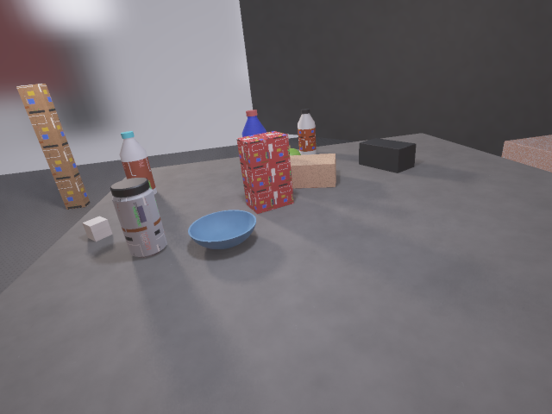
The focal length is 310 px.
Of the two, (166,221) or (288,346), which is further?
(166,221)

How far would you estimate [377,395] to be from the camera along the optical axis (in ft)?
0.912

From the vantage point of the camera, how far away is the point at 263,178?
63.9 centimetres

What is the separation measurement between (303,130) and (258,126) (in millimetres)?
247

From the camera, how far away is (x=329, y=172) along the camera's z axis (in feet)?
2.446

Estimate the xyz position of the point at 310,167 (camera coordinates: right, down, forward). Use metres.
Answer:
(0.083, -0.095, 0.750)

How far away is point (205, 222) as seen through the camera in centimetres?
59.2

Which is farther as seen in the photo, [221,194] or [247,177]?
[221,194]

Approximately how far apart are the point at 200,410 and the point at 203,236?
323 mm

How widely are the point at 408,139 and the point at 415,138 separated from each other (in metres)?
0.026

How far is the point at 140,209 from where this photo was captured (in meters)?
0.504

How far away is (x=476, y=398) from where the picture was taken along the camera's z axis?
267 mm

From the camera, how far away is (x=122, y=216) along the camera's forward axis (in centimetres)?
50.6

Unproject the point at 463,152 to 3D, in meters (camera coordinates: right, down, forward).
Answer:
(0.557, -0.163, 0.916)

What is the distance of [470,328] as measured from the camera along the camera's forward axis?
33.5cm

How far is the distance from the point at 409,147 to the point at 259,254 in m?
0.527
